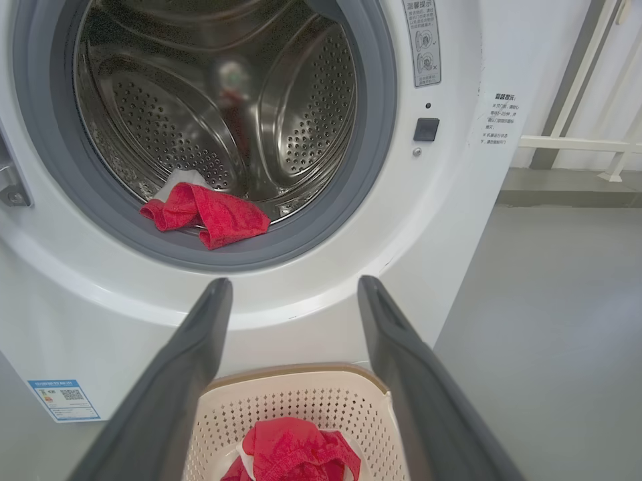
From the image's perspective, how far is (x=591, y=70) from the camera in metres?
1.350

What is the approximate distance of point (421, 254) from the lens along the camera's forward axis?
0.401m

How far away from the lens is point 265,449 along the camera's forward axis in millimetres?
394

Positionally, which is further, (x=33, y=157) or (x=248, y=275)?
(x=248, y=275)

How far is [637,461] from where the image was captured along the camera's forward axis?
53.9 centimetres

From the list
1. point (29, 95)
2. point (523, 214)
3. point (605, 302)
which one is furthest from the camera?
point (523, 214)

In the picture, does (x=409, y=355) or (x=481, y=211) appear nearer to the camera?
(x=409, y=355)

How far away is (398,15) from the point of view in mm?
285

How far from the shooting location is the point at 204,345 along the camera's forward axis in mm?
78

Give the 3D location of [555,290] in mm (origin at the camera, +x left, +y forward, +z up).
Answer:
(-655, 944, -141)

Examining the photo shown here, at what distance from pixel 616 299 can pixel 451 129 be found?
0.939 meters

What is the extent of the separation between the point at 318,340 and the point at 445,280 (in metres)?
0.186

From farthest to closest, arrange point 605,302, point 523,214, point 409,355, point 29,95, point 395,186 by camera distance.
point 523,214, point 605,302, point 395,186, point 29,95, point 409,355

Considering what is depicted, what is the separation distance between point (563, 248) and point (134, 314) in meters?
1.309

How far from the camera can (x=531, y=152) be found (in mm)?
1658

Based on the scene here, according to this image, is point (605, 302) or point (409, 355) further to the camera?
point (605, 302)

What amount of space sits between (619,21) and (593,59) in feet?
0.484

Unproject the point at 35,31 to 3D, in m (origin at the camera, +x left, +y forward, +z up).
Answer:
(0.224, 0.234, 0.166)

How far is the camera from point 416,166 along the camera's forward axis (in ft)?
1.180

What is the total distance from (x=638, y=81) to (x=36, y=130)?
6.501 ft

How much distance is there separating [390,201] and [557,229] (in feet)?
3.960

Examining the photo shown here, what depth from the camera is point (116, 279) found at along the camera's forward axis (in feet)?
1.188

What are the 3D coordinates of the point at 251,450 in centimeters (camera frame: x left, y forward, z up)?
(8.9, 39.3, -27.0)
